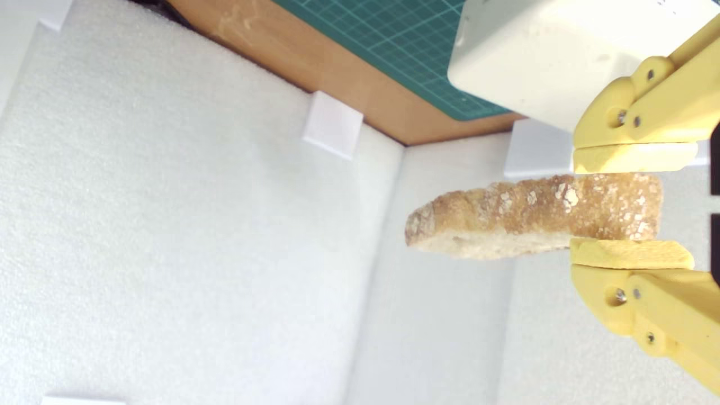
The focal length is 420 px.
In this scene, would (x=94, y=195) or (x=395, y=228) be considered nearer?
(x=94, y=195)

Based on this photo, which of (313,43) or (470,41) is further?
(313,43)

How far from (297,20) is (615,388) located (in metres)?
0.40

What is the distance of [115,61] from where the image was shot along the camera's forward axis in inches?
14.78

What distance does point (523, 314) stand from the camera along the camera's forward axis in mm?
394

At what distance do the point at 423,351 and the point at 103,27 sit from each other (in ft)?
1.46

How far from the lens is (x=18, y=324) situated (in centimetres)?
35.1

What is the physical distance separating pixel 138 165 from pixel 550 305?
0.40 m

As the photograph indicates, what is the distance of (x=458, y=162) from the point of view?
1.643ft

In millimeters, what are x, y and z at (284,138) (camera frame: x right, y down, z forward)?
(-72, -84, 470)

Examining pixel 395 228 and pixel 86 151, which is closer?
pixel 86 151

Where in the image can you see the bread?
(528, 222)

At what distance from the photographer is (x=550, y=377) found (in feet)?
1.19

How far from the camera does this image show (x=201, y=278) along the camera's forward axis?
0.43 meters

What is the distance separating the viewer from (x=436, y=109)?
45.7 centimetres

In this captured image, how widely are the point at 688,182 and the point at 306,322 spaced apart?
39.1 cm

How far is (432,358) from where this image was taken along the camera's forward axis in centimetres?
45.4

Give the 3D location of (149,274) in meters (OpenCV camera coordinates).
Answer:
(-0.191, 0.059, 0.405)
